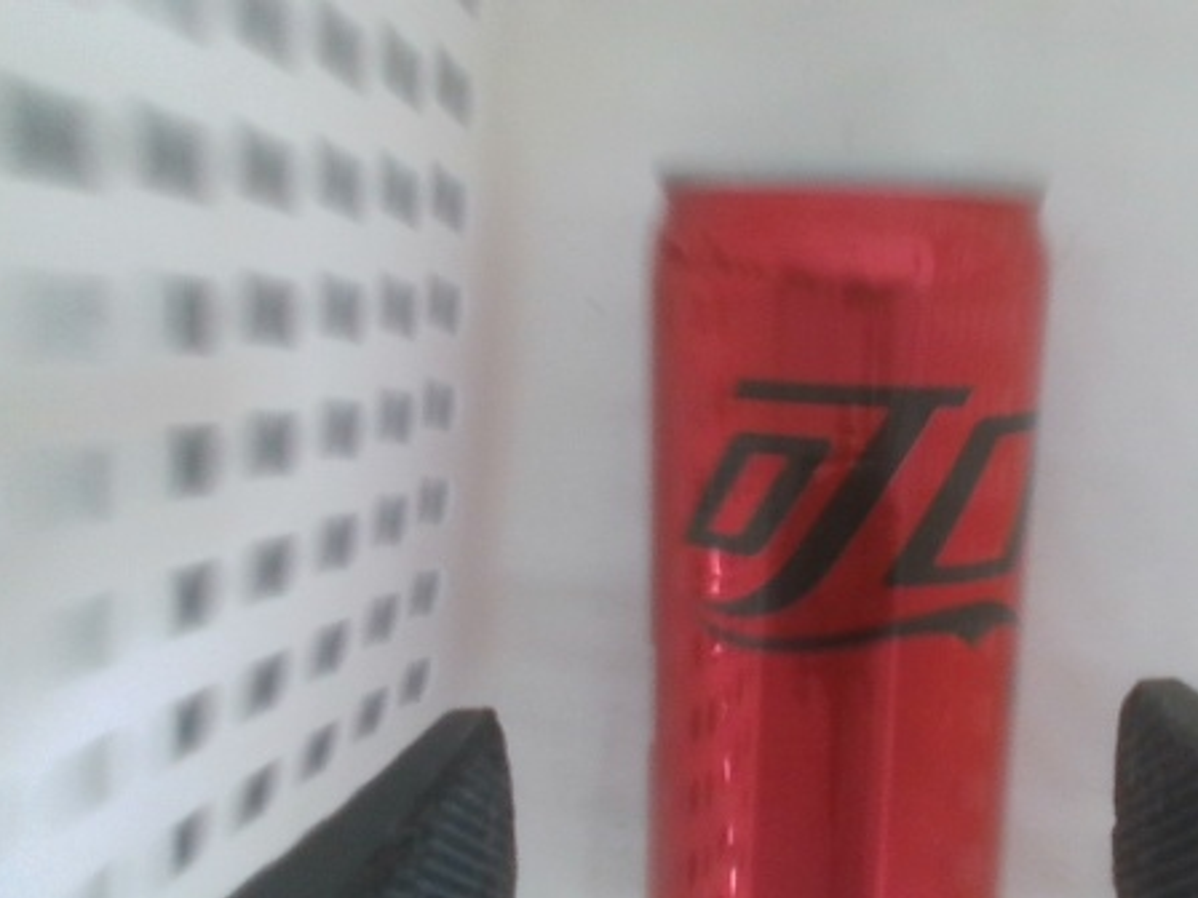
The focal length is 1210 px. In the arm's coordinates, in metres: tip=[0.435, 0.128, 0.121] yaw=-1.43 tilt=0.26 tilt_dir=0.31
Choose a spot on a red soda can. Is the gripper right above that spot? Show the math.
Red soda can: pixel (846, 559)
Spot straight below the gripper: (828, 670)
Error right in the picture ≈ 0.003 m
Error up in the picture ≈ 0.016 m
Picture right, in the arm's axes = (cos(yaw), sin(yaw)) = (cos(-1.43), sin(-1.43)) = (0.140, -0.990)
Picture up, in the arm's axes = (-sin(yaw), cos(yaw)) = (0.990, 0.140)
Move = error right × picture right + error up × picture up = 0.003 × (0.140, -0.990) + 0.016 × (0.990, 0.140) = (0.016, -0.001) m
Target = tip + move = (0.435, 0.128) + (0.016, -0.001) = (0.451, 0.127) m
Distance to move = √(0.016² + (-0.001)²) = 0.016 m
Lined up (within 0.02 m)? 0.016 < 0.02, so yes
